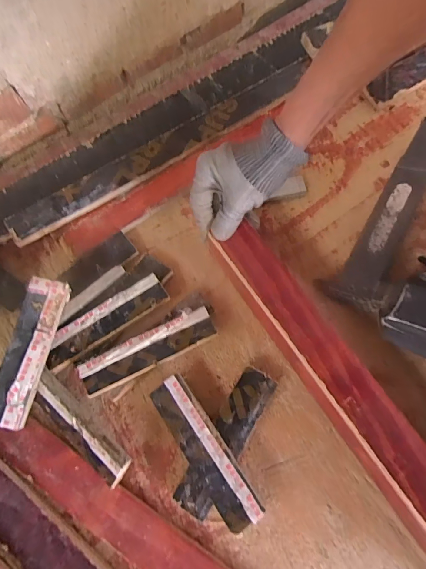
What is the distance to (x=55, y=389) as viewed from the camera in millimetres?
386

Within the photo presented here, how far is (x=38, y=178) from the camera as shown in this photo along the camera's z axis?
0.500m

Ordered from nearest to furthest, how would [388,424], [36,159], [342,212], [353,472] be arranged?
[388,424], [353,472], [342,212], [36,159]

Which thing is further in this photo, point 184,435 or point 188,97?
point 188,97

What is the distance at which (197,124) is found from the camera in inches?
20.00

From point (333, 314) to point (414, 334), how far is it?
102mm

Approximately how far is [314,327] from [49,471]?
1.082 feet

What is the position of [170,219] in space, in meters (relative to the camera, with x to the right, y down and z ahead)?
(-0.059, -0.091, 0.478)

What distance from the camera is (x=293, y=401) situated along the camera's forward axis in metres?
0.406

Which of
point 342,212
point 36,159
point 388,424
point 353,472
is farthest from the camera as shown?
point 36,159

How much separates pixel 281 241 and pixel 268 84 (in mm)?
254

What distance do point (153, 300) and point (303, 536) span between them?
302 millimetres

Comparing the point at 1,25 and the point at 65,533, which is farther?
the point at 1,25

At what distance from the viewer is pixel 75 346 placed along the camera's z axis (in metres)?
0.412

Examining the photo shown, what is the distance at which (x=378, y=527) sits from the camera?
0.365 metres

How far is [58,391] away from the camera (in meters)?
0.384

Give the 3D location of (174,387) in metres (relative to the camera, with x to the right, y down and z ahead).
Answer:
(-0.043, 0.115, 0.388)

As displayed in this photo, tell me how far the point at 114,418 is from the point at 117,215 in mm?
265

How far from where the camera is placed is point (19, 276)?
470 mm

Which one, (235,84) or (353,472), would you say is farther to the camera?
(235,84)

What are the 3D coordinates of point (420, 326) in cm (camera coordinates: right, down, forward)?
(20.6, 4.2, 34.5)

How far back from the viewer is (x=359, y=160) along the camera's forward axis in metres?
0.508

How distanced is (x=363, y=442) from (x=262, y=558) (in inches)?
6.39
